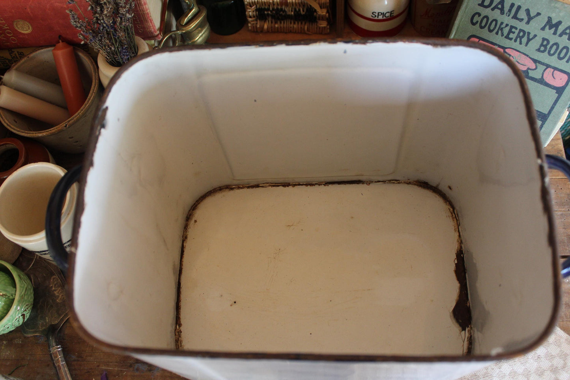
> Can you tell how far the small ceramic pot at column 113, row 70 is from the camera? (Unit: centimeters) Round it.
About 41 cm.
